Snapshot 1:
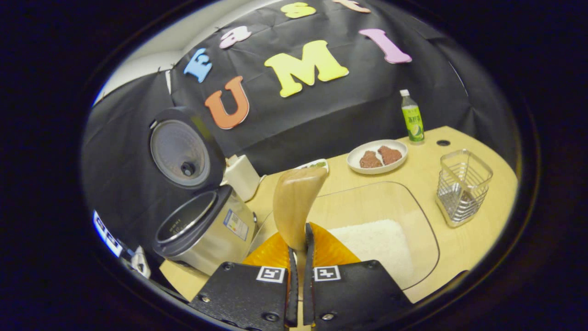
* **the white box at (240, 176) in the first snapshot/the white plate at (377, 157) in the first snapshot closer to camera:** The white plate.
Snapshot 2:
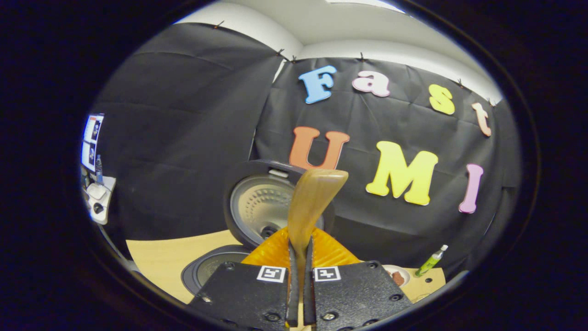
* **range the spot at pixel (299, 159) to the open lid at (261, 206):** 0.563 m.
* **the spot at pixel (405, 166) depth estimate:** 0.573 m.
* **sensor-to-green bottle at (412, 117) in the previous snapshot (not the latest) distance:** 0.342 m.
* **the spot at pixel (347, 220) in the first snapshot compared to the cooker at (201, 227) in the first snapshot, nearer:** The cooker at (201, 227) in the first snapshot.
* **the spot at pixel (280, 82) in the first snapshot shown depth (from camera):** 0.603 m.
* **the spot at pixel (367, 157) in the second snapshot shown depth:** 0.657 m.
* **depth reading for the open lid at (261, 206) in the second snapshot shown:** 0.243 m.
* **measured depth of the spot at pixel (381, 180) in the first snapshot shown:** 0.325 m.
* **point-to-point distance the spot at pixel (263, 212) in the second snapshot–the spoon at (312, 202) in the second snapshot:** 0.181 m.
